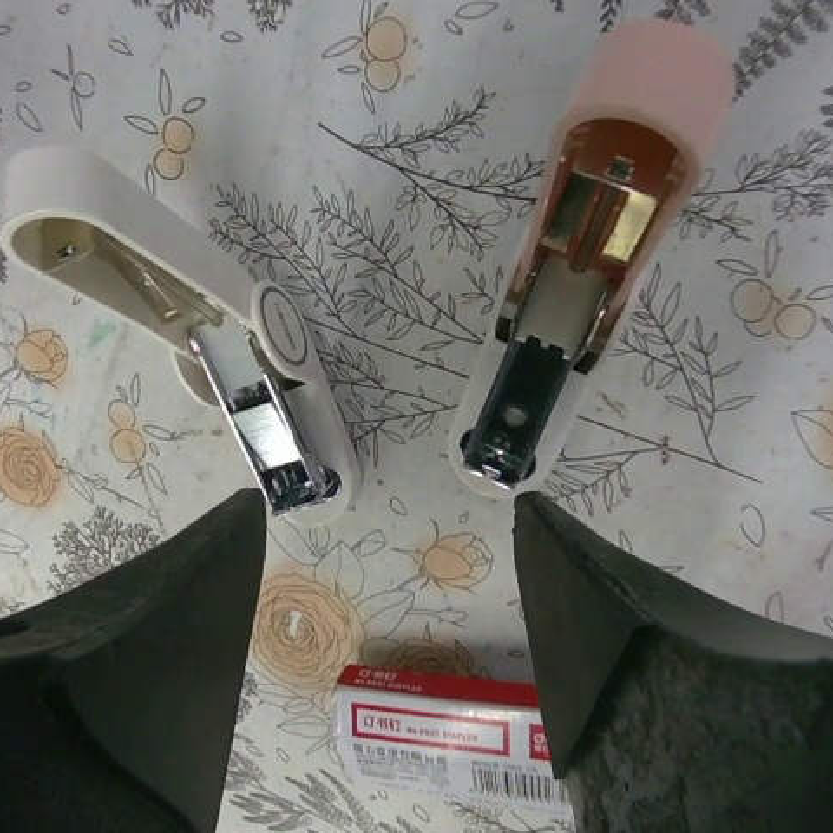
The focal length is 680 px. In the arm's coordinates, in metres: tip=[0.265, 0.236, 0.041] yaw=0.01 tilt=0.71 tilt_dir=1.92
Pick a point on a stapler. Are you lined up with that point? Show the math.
Stapler: at (82, 226)
Going straight down, the gripper lands at: (427, 464)
Offset right in the picture ≈ -0.051 m
Offset up in the picture ≈ 0.060 m
Picture right, in the arm's axes = (cos(yaw), sin(yaw)) = (cos(0.01), sin(0.01)) = (1.000, 0.010)
Picture up, in the arm's axes = (-sin(yaw), cos(yaw)) = (-0.010, 1.000)
Move = offset right * picture right + offset up * picture up = -0.051 * (1.000, 0.010) + 0.060 * (-0.010, 1.000) = (-0.052, 0.059) m
Target = tip + move = (0.265, 0.236) + (-0.052, 0.059) = (0.213, 0.295) m
Length of the move = sqrt((-0.052)^2 + 0.059^2) = 0.079 m
Lined up (within 0.02 m)? 0.079 >= 0.02, so no
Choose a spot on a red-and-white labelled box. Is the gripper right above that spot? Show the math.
Red-and-white labelled box: at (457, 738)
Going straight down, the gripper lands at: (427, 464)
Offset right in the picture ≈ 0.013 m
Offset up in the picture ≈ -0.068 m
Picture right, in the arm's axes = (cos(yaw), sin(yaw)) = (cos(0.01), sin(0.01)) = (1.000, 0.010)
Picture up, in the arm's axes = (-sin(yaw), cos(yaw)) = (-0.010, 1.000)
Move = offset right * picture right + offset up * picture up = 0.013 * (1.000, 0.010) + (-0.068) * (-0.010, 1.000) = (0.014, -0.068) m
Target = tip + move = (0.265, 0.236) + (0.014, -0.068) = (0.279, 0.168) m
Length of the move = sqrt(0.014^2 + (-0.068)^2) = 0.069 m
Lined up (within 0.02 m)? 0.069 >= 0.02, so no
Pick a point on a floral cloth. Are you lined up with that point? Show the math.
Floral cloth: at (21, 443)
Going straight down, the gripper lands at: (427, 464)
Offset right in the picture ≈ -0.135 m
Offset up in the picture ≈ -0.002 m
Picture right, in the arm's axes = (cos(yaw), sin(yaw)) = (cos(0.01), sin(0.01)) = (1.000, 0.010)
Picture up, in the arm's axes = (-sin(yaw), cos(yaw)) = (-0.010, 1.000)
Move = offset right * picture right + offset up * picture up = -0.135 * (1.000, 0.010) + (-0.002) * (-0.010, 1.000) = (-0.135, -0.003) m
Target = tip + move = (0.265, 0.236) + (-0.135, -0.003) = (0.130, 0.233) m
Length of the move = sqrt((-0.135)^2 + (-0.003)^2) = 0.135 m
Lined up (within 0.02 m)? 0.135 >= 0.02, so no
